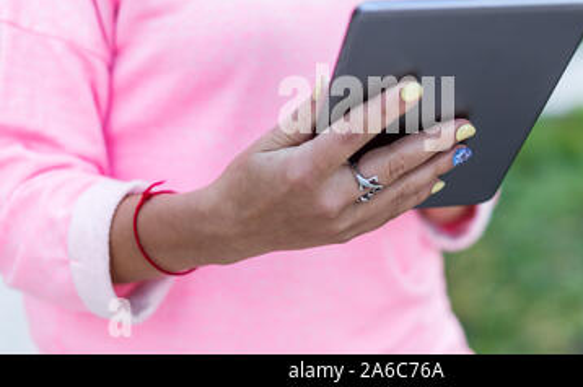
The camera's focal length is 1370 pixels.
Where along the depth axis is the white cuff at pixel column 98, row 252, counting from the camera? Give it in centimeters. It's roughly 87.5cm from the lens.
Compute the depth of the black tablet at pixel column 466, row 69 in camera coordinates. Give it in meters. It's about 0.841m away.
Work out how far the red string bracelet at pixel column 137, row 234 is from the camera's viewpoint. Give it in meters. It's 0.880m away.
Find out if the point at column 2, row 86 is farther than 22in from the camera yes
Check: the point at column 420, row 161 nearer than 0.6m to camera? no
